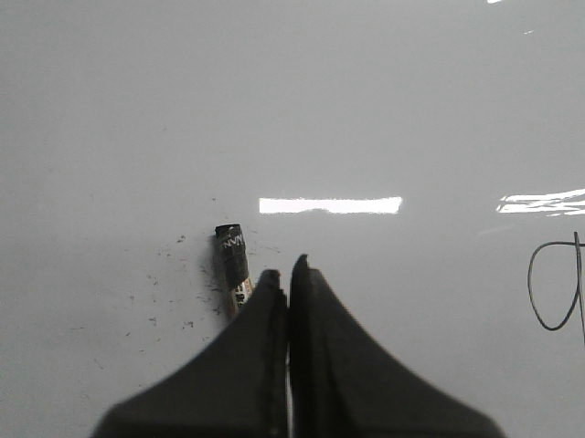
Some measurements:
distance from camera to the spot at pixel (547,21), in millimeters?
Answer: 422 mm
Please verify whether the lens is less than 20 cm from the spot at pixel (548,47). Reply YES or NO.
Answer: NO
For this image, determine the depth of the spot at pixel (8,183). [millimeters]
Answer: 350 mm
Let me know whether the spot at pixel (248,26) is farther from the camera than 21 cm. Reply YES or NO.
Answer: YES
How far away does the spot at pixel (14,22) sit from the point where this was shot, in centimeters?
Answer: 35.5 cm
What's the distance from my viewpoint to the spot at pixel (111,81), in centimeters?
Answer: 36.5 cm
